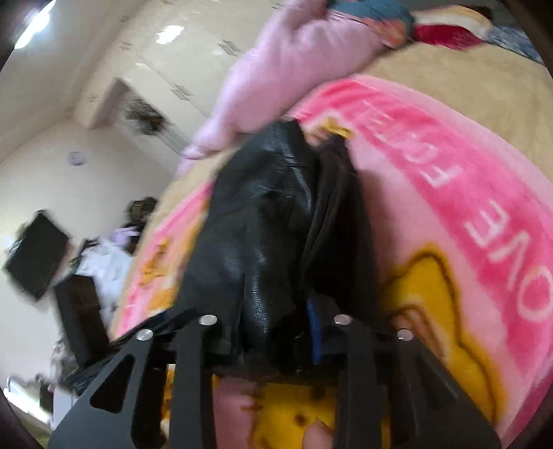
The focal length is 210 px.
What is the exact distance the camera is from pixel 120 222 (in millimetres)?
2126

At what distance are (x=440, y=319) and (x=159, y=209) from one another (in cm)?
171.6

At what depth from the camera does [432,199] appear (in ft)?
0.535

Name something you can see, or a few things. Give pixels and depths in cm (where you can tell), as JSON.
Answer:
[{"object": "dark monitor", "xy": [38, 252]}, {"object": "bed stand white cabinets", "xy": [166, 62], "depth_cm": 174.2}, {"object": "jacket", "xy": [263, 214]}]

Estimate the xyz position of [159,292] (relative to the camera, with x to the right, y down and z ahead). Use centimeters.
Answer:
(-32.1, 18.3, 51.1)

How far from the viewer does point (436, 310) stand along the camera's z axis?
0.366 ft

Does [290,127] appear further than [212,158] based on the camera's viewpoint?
No

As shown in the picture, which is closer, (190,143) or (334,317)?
(334,317)

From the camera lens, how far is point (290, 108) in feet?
2.227

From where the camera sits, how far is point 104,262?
143.4cm

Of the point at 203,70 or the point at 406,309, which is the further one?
the point at 203,70

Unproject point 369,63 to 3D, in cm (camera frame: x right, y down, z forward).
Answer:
(34.8, -60.5, 54.7)

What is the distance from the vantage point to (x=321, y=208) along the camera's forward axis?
0.434 feet

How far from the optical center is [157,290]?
0.527 meters

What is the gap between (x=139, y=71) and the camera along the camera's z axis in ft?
5.654

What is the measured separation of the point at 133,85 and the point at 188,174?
6.299ft

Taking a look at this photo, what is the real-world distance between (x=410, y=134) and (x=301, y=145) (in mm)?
181

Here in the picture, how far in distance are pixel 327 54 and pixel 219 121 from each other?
0.529 meters
